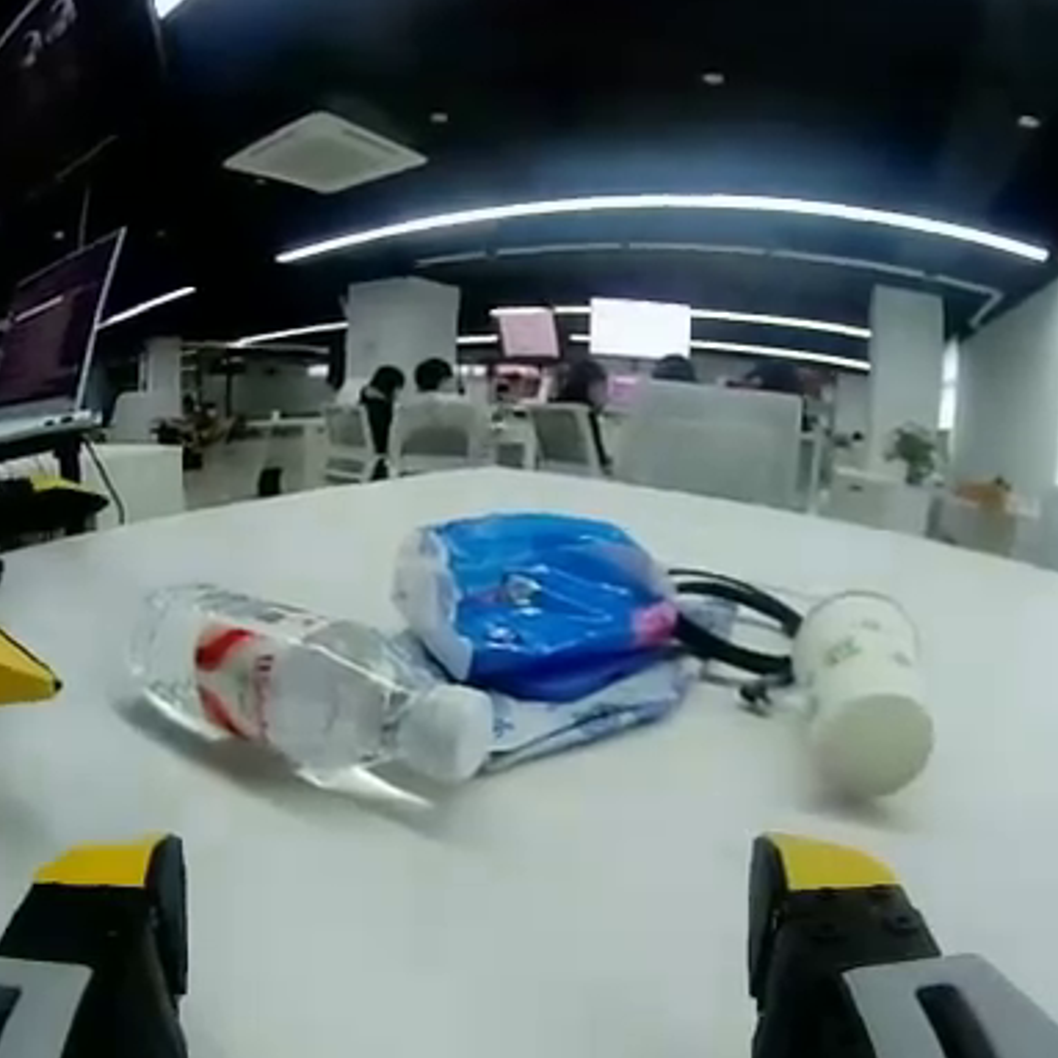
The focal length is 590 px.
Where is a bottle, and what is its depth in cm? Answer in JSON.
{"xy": [313, 686], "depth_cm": 20.2}
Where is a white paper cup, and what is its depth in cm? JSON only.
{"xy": [854, 656], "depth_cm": 20.3}
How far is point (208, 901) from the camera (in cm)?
14.8
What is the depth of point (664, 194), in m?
3.29
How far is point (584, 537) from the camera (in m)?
0.32
